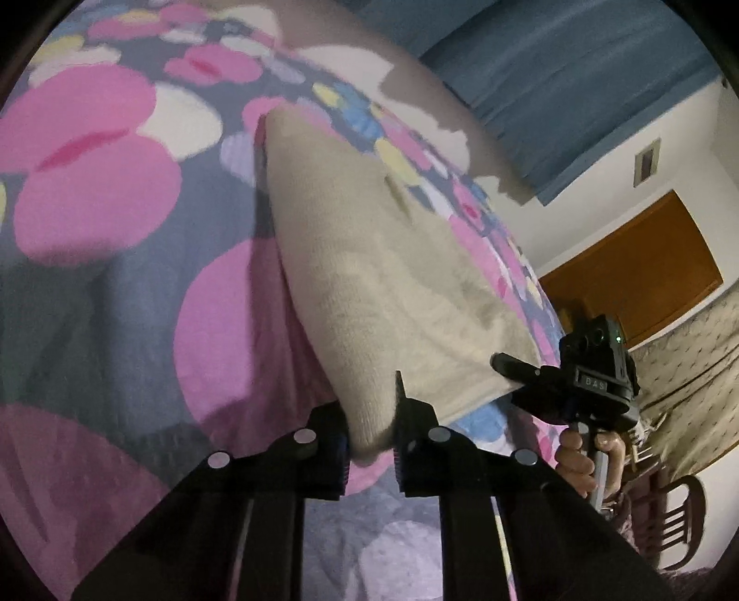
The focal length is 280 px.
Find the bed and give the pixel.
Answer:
(93, 278)

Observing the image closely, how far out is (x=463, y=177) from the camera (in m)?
0.773

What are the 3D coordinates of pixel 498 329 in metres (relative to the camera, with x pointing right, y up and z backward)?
(0.112, -0.017, -0.232)

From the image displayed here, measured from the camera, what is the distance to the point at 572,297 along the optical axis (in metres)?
1.795

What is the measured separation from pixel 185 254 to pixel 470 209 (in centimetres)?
59.8

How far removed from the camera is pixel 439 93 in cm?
59.9

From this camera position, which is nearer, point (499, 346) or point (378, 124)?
point (499, 346)

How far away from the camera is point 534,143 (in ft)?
2.290

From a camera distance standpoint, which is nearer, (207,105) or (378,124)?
(207,105)

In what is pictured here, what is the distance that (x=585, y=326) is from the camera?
0.239 metres

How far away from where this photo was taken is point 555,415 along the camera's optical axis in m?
0.225

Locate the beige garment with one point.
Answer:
[388,287]

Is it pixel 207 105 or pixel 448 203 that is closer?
pixel 207 105

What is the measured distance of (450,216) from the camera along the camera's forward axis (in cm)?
44.8

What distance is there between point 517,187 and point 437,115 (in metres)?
0.596

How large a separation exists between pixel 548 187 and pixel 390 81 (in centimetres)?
80.0

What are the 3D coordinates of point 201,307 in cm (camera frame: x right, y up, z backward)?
(-7.3, 0.1, -10.5)

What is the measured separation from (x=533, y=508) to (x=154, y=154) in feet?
0.746

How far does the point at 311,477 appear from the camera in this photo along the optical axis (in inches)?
2.44
